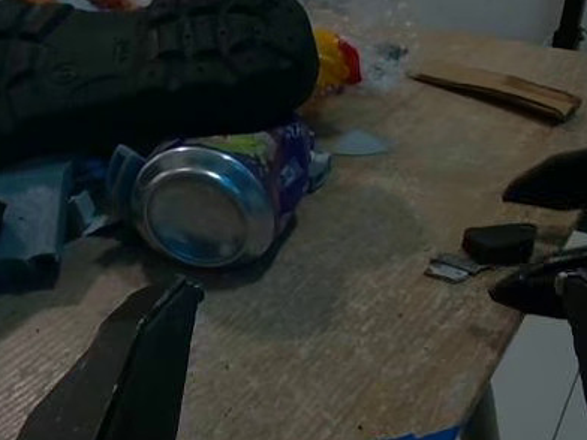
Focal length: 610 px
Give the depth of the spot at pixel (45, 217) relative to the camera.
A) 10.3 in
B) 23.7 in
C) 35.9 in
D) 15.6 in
A
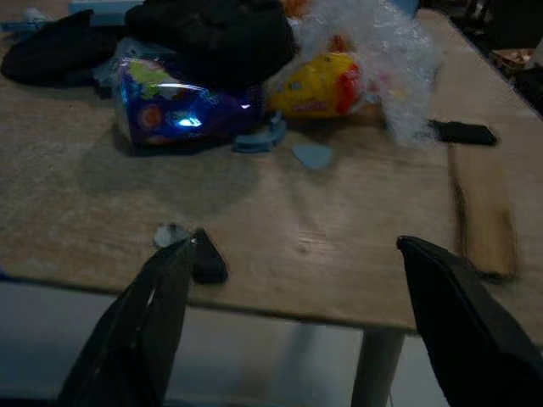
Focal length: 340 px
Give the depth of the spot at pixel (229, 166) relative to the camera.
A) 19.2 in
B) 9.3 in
B
